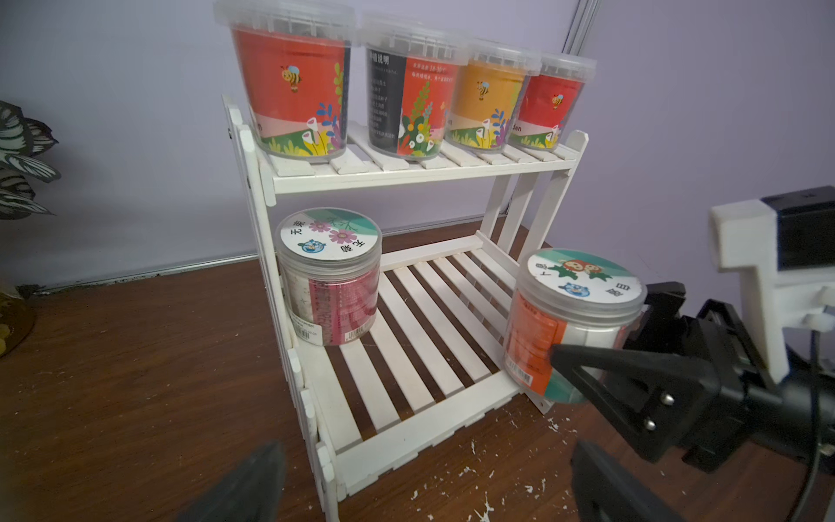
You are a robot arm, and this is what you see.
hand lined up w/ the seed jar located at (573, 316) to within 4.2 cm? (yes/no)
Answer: No.
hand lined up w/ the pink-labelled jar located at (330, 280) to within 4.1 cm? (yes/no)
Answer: No.
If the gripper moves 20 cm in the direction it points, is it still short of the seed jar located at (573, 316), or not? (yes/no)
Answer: No.
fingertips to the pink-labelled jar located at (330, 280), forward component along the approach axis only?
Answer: 13.5 cm.
